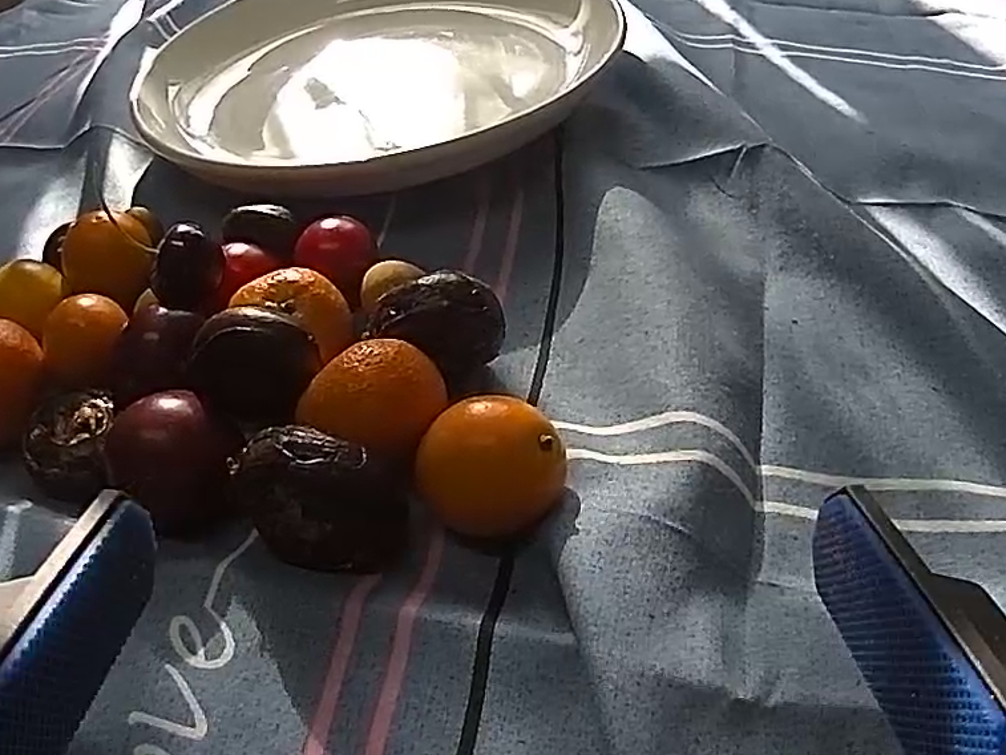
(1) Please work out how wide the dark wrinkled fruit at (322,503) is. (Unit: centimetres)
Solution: 4.8
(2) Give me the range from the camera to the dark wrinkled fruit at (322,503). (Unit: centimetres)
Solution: 19.3
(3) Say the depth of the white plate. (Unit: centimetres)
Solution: 43.6
